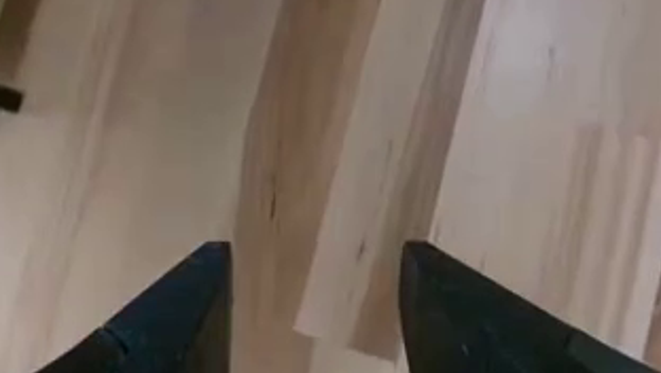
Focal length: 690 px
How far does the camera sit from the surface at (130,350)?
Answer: 0.069 m
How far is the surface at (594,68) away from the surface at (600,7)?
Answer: 0.026 m
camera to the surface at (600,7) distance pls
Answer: 0.292 m
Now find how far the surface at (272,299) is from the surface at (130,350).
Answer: 0.230 m
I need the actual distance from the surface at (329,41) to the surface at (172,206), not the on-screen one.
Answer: 0.103 m
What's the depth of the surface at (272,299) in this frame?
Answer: 0.297 m
